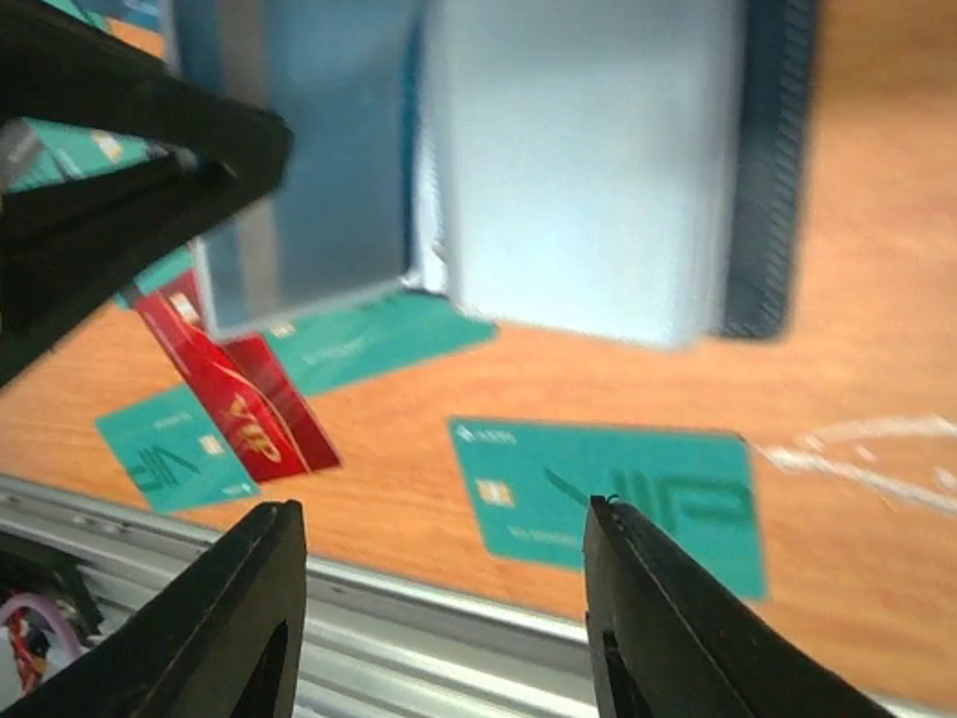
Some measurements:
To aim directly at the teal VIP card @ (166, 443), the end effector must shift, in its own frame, down.
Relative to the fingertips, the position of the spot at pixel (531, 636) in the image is lower.
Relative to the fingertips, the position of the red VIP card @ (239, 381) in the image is higher.
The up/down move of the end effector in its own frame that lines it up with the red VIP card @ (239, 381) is 7 cm down.
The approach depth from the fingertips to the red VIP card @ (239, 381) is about 15 cm.
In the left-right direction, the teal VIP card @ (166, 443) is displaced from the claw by 12 cm to the left.
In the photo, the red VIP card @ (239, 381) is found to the left of the gripper.
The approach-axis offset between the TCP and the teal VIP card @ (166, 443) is 17 cm.
